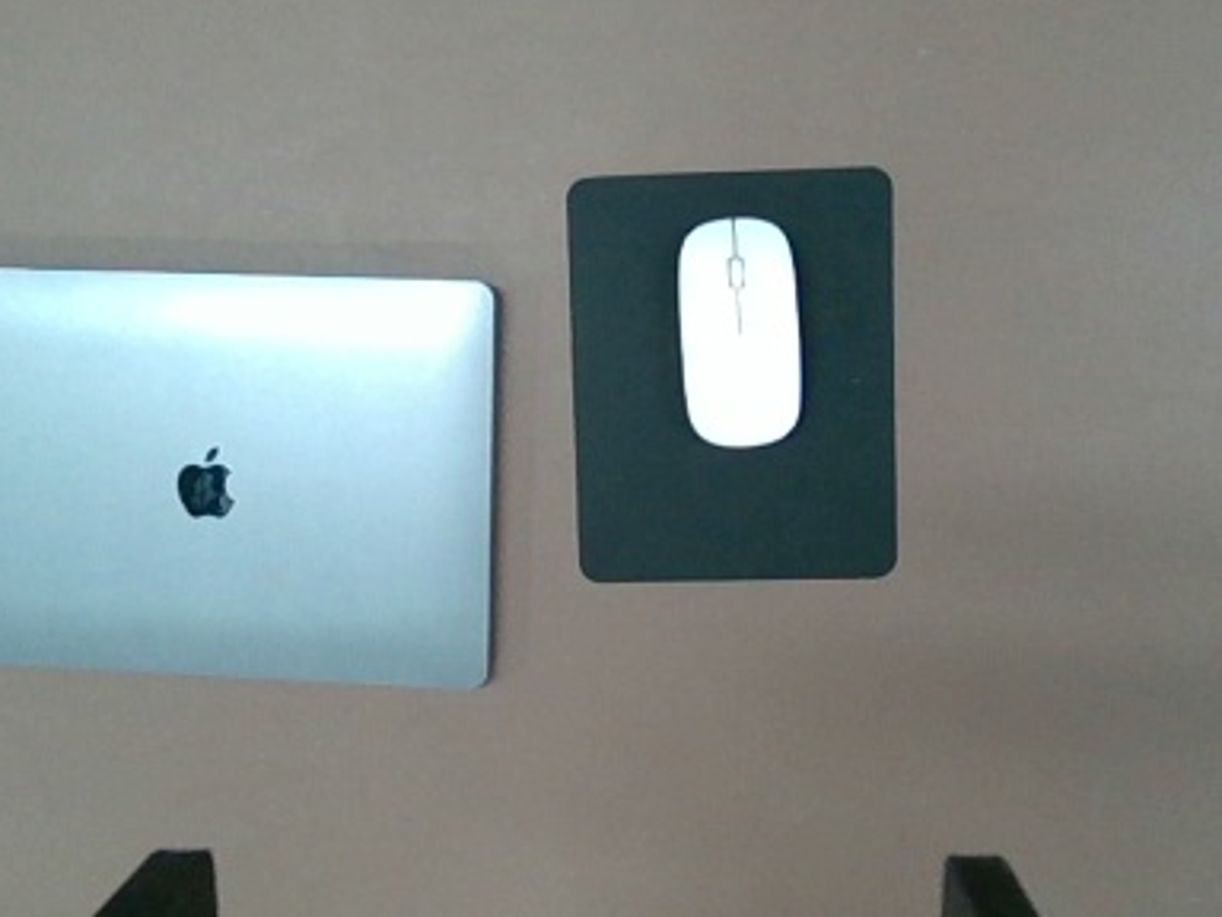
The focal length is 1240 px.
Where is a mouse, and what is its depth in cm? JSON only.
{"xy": [739, 332], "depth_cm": 61.0}
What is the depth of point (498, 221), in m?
0.630
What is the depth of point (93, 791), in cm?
67.0
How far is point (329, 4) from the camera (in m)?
0.624
